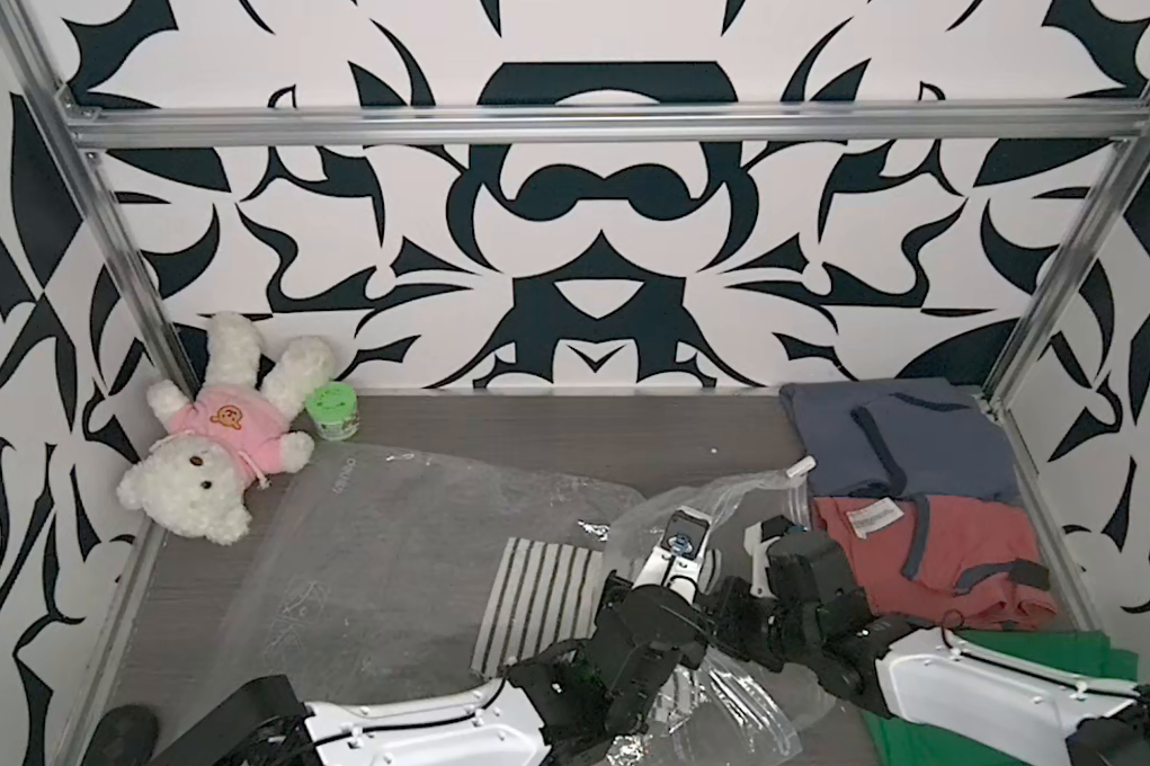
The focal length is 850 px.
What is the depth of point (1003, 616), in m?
0.973
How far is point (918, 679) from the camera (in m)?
0.636
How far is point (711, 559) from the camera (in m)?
0.969
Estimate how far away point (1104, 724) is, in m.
0.487
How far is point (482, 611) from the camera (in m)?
0.988
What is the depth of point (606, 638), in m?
0.610
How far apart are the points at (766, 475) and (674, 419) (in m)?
0.252
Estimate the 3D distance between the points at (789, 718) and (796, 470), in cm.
30.3
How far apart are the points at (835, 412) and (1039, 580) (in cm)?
32.5
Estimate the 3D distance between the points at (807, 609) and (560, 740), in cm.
25.1
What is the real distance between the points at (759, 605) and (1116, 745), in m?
0.365
